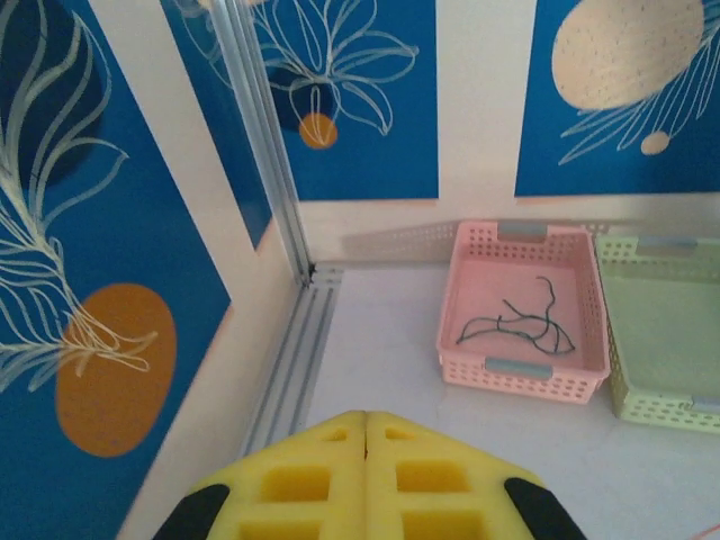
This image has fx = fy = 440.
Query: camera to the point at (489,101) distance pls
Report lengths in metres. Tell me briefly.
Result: The point at (489,101) has a depth from the camera of 0.631 m.
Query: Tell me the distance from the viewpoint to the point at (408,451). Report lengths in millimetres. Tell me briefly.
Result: Along the camera's viewing axis, the point at (408,451) is 73 mm out.
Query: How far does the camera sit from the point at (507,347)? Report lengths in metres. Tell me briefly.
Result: Relative to the camera, the point at (507,347) sits at a depth of 0.657 m.
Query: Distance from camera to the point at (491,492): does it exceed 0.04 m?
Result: Yes.
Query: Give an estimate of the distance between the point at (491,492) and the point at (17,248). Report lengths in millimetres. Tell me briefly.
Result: Straight-line distance, the point at (491,492) to the point at (17,248): 366 mm.
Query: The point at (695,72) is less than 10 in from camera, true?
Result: No.
